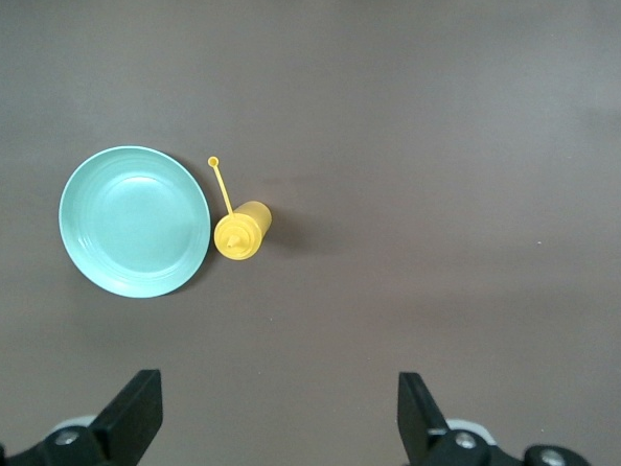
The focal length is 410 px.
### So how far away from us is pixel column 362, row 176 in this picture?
53.3 cm

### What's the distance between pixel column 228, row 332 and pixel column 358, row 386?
20.1 cm

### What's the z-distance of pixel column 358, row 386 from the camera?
58.2 cm

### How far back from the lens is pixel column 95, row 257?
54.2 cm

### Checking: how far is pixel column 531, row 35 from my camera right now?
50.6 cm

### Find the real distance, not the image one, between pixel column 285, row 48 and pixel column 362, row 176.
18.8 cm

